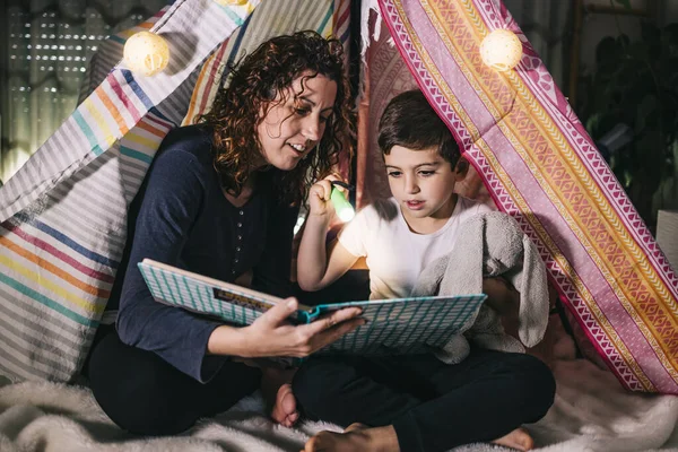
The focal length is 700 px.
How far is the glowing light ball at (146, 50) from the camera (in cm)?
112.0
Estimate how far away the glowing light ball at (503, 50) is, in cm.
123.4
